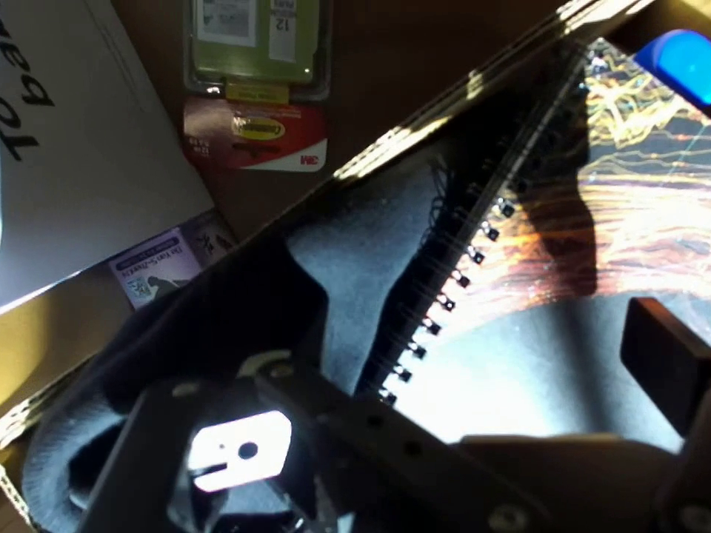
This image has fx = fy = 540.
Of the surface at (147,325) and the surface at (335,89), the more remote from the camera is the surface at (335,89).
The distance from the surface at (57,270) to the surface at (147,325) is 3.8 inches.
Judging by eye, the surface at (127,63) is 14.4 inches from the camera.
Going straight from the surface at (543,308) to the surface at (27,37) covers 10.6 inches.
distance from the surface at (612,329) to the surface at (335,89) is roughly 11.4 inches
